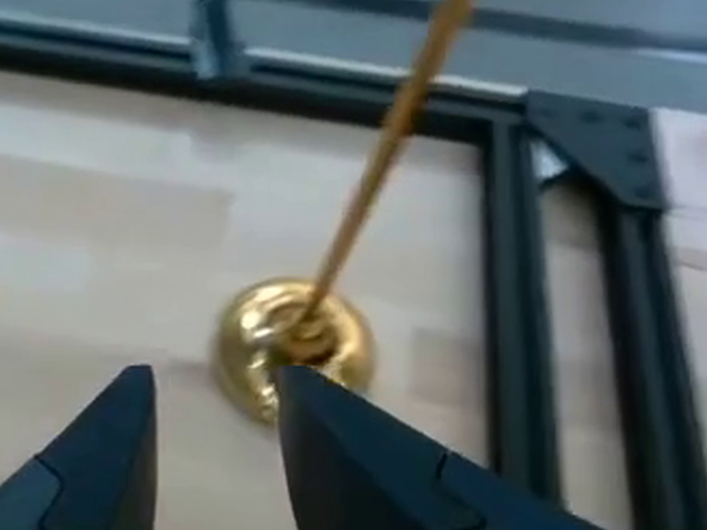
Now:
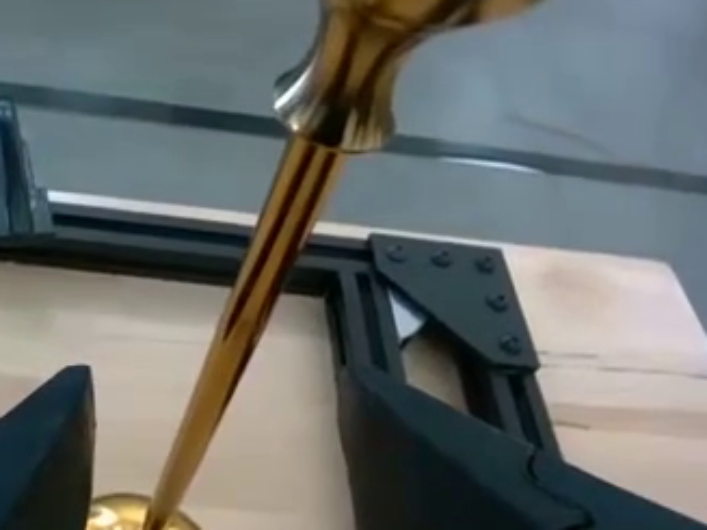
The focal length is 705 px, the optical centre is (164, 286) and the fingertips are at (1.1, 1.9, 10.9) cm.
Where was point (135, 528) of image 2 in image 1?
[302, 297]
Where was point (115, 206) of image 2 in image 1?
[307, 61]
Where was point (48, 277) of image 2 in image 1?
[244, 117]
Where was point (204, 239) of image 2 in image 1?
[382, 90]
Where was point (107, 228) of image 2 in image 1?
[298, 77]
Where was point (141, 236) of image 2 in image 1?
[328, 86]
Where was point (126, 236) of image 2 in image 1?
[315, 85]
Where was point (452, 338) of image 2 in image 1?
[591, 182]
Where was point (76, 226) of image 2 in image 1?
[272, 74]
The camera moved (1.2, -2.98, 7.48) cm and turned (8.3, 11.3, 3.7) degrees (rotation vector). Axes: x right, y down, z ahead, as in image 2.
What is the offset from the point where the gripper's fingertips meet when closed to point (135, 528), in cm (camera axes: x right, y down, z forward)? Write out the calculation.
Match in image 1: (302, 297)
Lens distortion: small
With the camera's turn undone = (302, 297) rotated by (-8.3, -11.3, -3.7) degrees = (166, 395)
Shift in y = 395 - 528 = -133 px
Pixels from centre = 395 - 286 = 109 px
Depth = (focal length · move down - pixels from centre · move ahead) / shift = (705 · (-2.98) - 109 · 7.48) / (-133) = (-2100.9 - 815.32) / (-133) = -2916.22 / (-133) = 21.9 cm
Right of the camera = (x - centre x) · depth / focal length = (135 - 164) · 21.9 / 705 = -0.9 cm
Down from the camera = (y - centre y) · depth / focal length = (528 - 286) · 21.9 / 705 = 7.5 cm
Offset = (right, down, depth) - fingertips = (-0.9, 7.5, 21.9) - (1.1, 1.9, 10.9) = (-2.0, 5.6, 11.0) cm
If I closed now, would that point be between the fingertips? no
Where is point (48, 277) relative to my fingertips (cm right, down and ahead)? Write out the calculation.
Match in image 1: (244, 117)
Lens distortion: small
With the camera's turn undone = (244, 117) rotated by (-8.3, -11.3, -3.7) degrees = (97, 222)
Shift in y = 222 - 277 = -55 px
Pixels from centre = 222 - 286 = -64 px
Depth = (focal length · move down - pixels from centre · move ahead) / shift = (705 · (-2.98) - (-64) · 7.48) / (-55) = (-2100.9 - (-478.72)) / (-55) = -1622.18 / (-55) = 29.5 cm
Right of the camera = (x - centre x) · depth / focal length = (48 - 164) · 29.5 / 705 = -4.9 cm
Down from the camera = (y - centre y) · depth / focal length = (277 - 286) · 29.5 / 705 = -0.4 cm
Offset = (right, down, depth) - fingertips = (-4.9, -0.4, 29.5) - (1.1, 1.9, 10.9) = (-6.0, -2.3, 18.6) cm
If I closed now, would that point be between the fingertips? no
